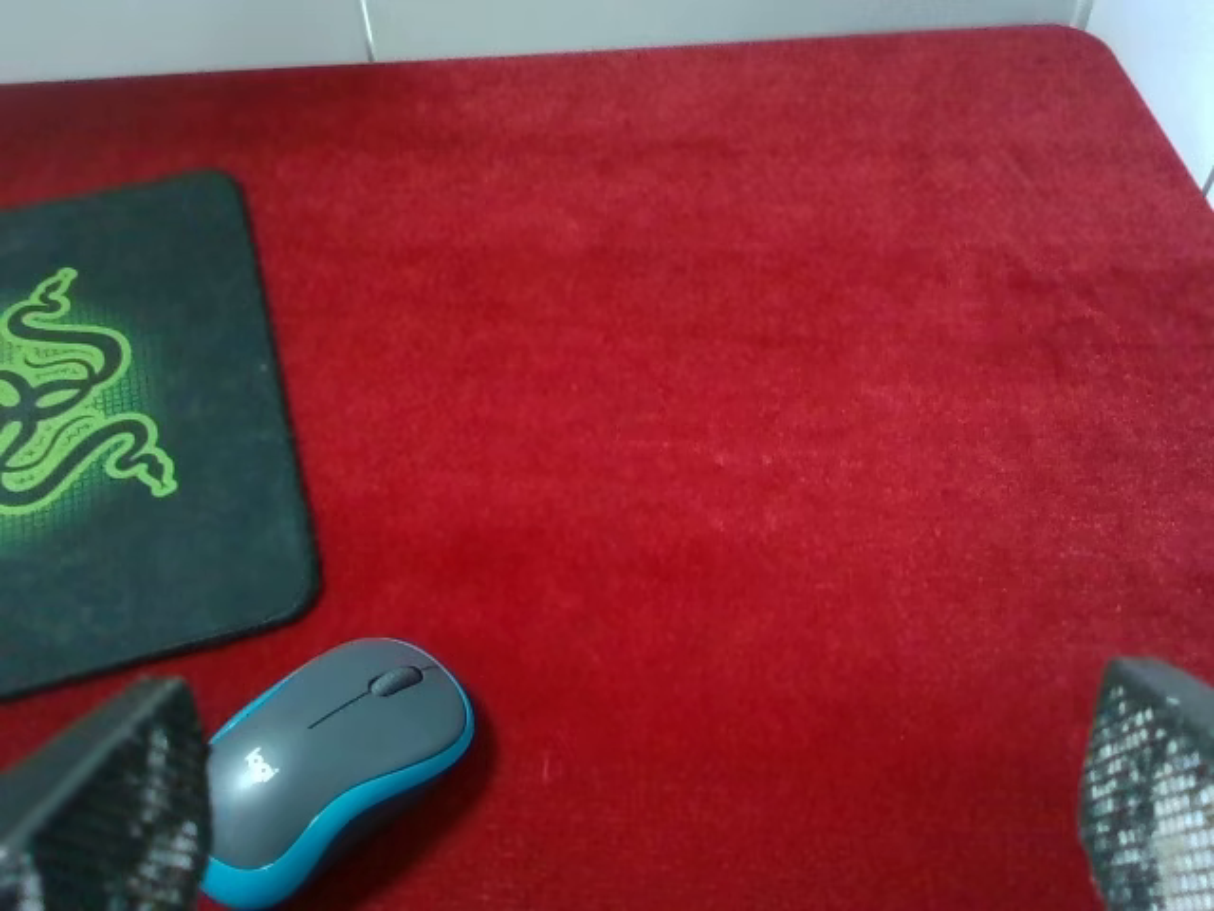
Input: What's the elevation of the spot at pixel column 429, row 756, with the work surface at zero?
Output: Its height is 0.022 m.
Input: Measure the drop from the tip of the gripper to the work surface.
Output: The drop is 0.246 m.
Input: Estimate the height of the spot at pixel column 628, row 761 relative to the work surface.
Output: It's 0.000 m up.
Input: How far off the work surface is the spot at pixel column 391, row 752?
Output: Its height is 0.029 m.
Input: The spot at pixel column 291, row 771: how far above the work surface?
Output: It's 0.037 m up.
